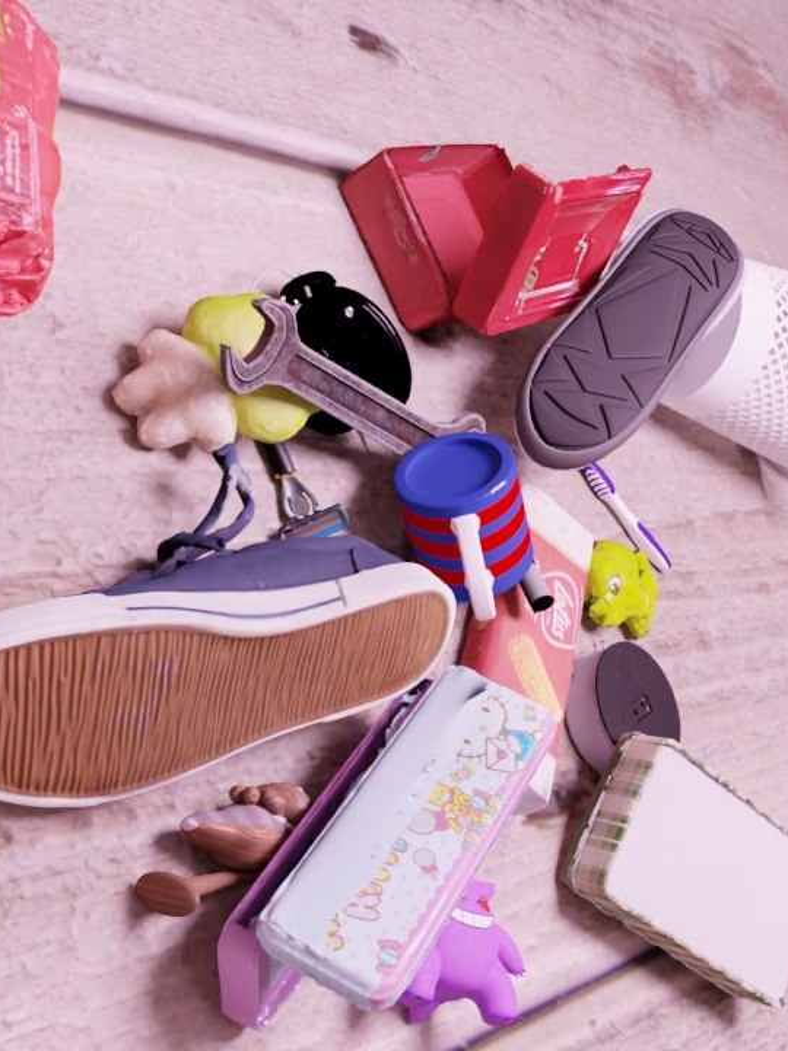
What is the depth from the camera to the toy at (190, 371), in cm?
74.8
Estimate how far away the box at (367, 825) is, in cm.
68.2
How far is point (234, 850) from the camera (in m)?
0.640
